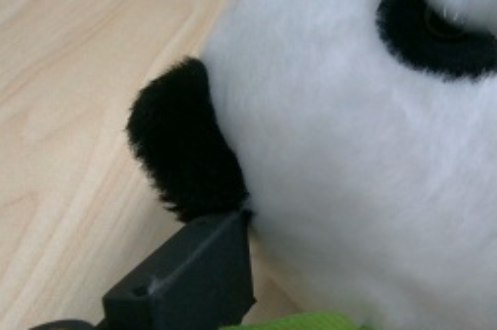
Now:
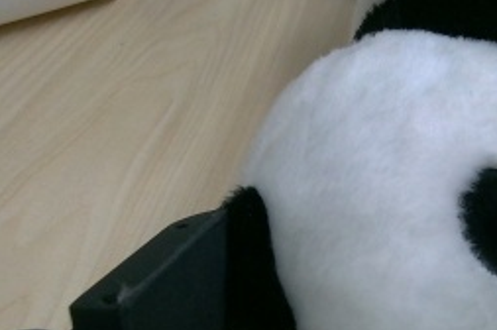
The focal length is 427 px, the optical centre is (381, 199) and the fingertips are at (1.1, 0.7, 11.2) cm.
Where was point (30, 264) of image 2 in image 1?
[39, 161]
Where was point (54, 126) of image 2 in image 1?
[64, 23]
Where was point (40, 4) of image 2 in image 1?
out of view
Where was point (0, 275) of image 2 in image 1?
[6, 170]
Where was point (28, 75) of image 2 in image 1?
out of view
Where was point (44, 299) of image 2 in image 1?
[54, 198]
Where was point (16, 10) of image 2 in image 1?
out of view
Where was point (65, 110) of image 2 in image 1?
[77, 8]
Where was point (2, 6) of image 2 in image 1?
out of view
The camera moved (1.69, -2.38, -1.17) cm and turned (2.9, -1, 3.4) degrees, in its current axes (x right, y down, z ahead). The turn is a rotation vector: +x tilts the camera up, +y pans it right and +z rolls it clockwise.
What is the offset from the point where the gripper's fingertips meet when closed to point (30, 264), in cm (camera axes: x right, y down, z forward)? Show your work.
Match in image 1: (39, 161)
Lens distortion: small
With the camera's turn undone = (39, 161) rotated by (-2.9, 1, -3.4) degrees = (51, 203)
Parallax in y = 203 - 264 = -61 px
Pixels from centre = 203 - 199 = 4 px
Depth = (focal length × move down - pixels from centre × move ahead) / parallax = (427 × (-2.38) - 4 × (-1.17)) / (-61) = (-1016.26 - (-4.68)) / (-61) = -1011.58 / (-61) = 16.6 cm
Right of the camera ≈ -13.8 cm
Down from the camera ≈ 2.6 cm
From the fingertips = (right, down, depth) - fingertips = (-13.8, 2.6, 16.6) - (1.1, 0.7, 11.2) = (-14.9, 1.9, 5.4) cm
Would closing now pinch that exact spot? no
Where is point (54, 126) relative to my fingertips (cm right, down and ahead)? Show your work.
Match in image 1: (64, 23)
Lens distortion: small
With the camera's turn undone = (64, 23) rotated by (-2.9, 1, -3.4) degrees = (72, 68)
Parallax in y = 68 - 126 = -58 px
Pixels from centre = 68 - 199 = -131 px
Depth = (focal length × move down - pixels from centre × move ahead) / parallax = (427 × (-2.38) - (-131) × (-1.17)) / (-58) = (-1016.26 - 153.27) / (-58) = -1169.53 / (-58) = 20.2 cm
Right of the camera ≈ -15.7 cm
Down from the camera ≈ -3.5 cm
From the fingertips = (right, down, depth) - fingertips = (-15.7, -3.5, 20.2) - (1.1, 0.7, 11.2) = (-16.8, -4.2, 9.0) cm
Would closing now pinch that exact spot? no
